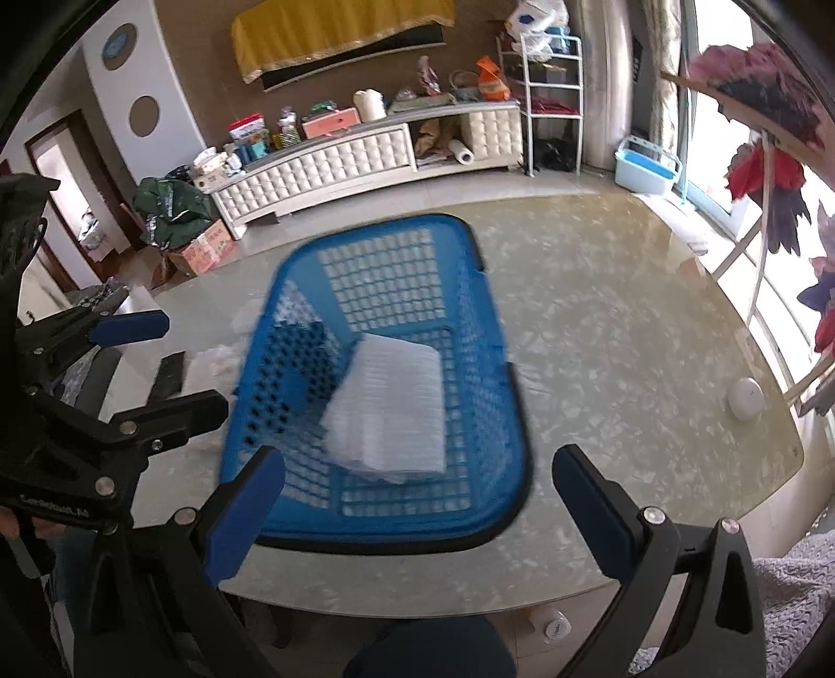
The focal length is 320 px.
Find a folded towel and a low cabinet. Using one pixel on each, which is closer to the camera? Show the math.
Folded towel: at (392, 407), depth: about 25.2 cm
Low cabinet: at (340, 167), depth: about 129.8 cm
Compare the depths: 25.2 < 129.8
Closer: folded towel
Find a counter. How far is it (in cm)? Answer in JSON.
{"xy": [627, 339], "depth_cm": 31.0}
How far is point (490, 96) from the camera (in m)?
1.075
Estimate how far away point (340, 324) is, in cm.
31.9
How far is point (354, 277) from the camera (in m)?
0.293
